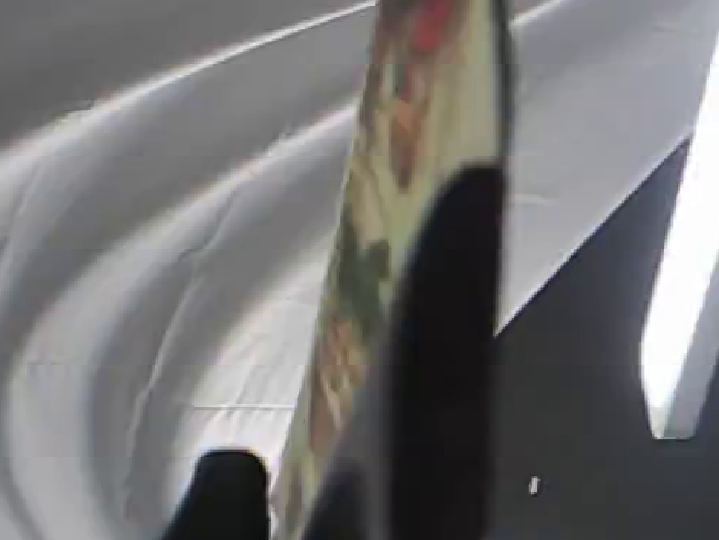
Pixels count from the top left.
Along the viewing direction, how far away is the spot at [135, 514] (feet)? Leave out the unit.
8.0
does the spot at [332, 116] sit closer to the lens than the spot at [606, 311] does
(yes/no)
Yes.
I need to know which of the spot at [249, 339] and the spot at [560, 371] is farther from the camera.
spot at [560, 371]
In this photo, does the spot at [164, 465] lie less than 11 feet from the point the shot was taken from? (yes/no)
Yes.
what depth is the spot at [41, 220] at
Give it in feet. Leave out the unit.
6.0
